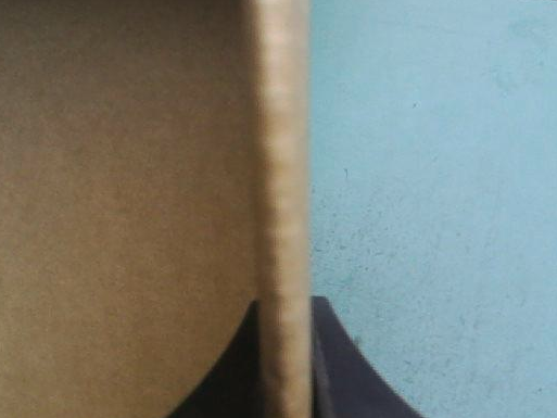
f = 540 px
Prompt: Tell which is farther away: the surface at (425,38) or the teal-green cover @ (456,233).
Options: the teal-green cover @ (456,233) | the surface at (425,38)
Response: the surface at (425,38)

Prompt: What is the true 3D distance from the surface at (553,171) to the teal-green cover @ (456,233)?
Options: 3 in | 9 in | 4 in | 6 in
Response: 4 in

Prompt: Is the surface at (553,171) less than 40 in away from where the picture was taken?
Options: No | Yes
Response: Yes

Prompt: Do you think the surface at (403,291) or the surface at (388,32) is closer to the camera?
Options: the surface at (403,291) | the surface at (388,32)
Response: the surface at (403,291)

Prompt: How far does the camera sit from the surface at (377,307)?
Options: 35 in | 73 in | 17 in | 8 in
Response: 17 in

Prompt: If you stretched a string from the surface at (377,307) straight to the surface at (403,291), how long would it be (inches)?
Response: 1 in

